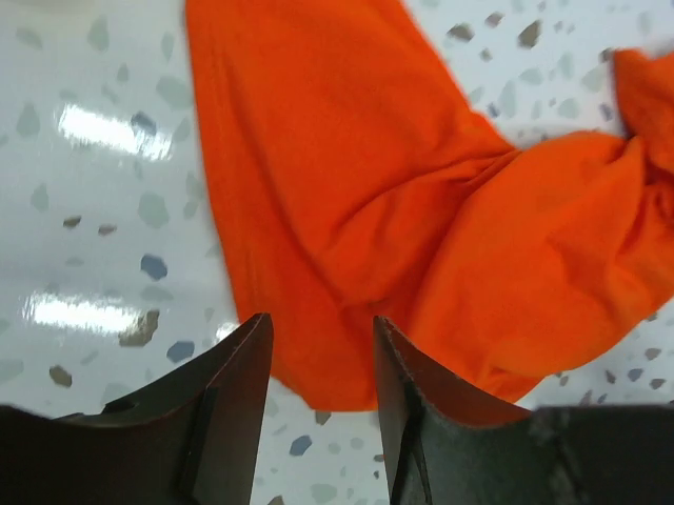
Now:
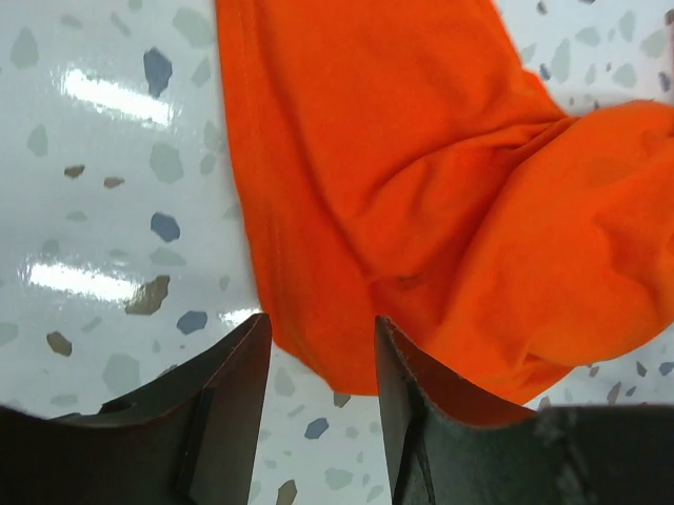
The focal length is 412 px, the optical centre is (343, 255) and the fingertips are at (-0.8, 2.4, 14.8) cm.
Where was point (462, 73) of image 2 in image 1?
[415, 117]
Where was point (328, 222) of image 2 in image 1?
[300, 255]
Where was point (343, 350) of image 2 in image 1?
[318, 371]
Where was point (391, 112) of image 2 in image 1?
[352, 154]
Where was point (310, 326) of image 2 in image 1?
[289, 351]
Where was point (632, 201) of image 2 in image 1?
[580, 222]
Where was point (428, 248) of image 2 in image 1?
[391, 275]
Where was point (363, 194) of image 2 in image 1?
[331, 228]
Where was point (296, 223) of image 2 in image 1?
[271, 257]
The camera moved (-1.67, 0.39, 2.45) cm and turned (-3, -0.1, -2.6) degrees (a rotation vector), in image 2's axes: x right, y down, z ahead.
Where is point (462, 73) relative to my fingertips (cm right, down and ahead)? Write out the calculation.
Same point in image 1: (415, 117)
Lens distortion: small
Without the rotation = (415, 117) rotated by (3, 0.1, 2.6) degrees = (424, 96)
Shift in x = 424 - 462 = -38 px
Pixels from centre = 424 - 343 = 81 px
Depth = (focal length · move right - pixels from centre · move ahead) / shift = (412 · (-1.67) - 81 · 2.45) / (-38) = (-688.04 - 198.45) / (-38) = -886.49 / (-38) = 23.3 cm
Right of the camera ≈ 6.8 cm
Down from the camera ≈ -10.5 cm
From the fingertips = (right, down, depth) - fingertips = (6.8, -10.5, 23.3) - (-0.8, 2.4, 14.8) = (7.6, -12.9, 8.5) cm
Between the fingers? no
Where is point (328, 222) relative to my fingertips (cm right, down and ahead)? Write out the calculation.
Same point in image 1: (300, 255)
Lens distortion: small
Without the rotation = (300, 255) rotated by (3, 0.1, 2.6) degrees = (301, 231)
Shift in x = 301 - 328 = -27 px
Pixels from centre = 301 - 343 = -42 px
Depth = (focal length · move right - pixels from centre · move ahead) / shift = (412 · (-1.67) - (-42) · 2.45) / (-27) = (-688.04 - (-102.9)) / (-27) = -585.14 / (-27) = 21.7 cm
Right of the camera = (x - centre x) · depth / focal length = (328 - 343) · 21.7 / 412 = -0.8 cm
Down from the camera = (y - centre y) · depth / focal length = (222 - 255) · 21.7 / 412 = -1.7 cm
From the fingertips = (right, down, depth) - fingertips = (-0.8, -1.7, 21.7) - (-0.8, 2.4, 14.8) = (0.0, -4.1, 6.9) cm
Between the fingers? no
